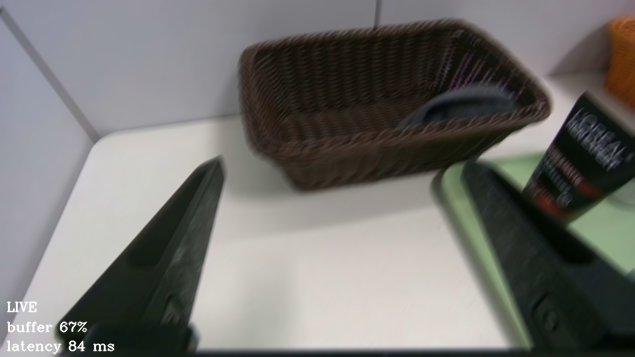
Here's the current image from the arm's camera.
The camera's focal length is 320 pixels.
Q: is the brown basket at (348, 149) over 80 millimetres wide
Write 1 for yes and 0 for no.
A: 1
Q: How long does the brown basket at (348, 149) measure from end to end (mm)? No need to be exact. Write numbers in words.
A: two hundred ninety-eight millimetres
